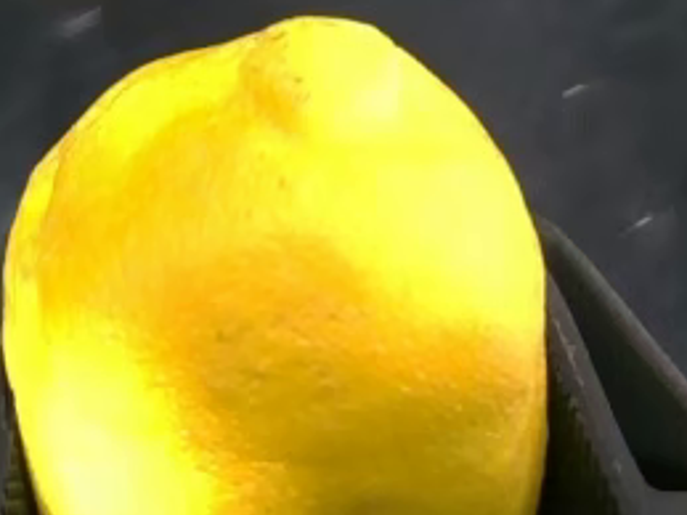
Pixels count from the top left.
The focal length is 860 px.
How much distance separates the camera from the yellow lemon at (274, 351)? -> 7.4 centimetres
Is pixel (457, 309) nearer the camera than pixel (232, 11), or is it the reverse? -> pixel (457, 309)
Report the depth value at pixel (364, 465). -> 7.8 centimetres
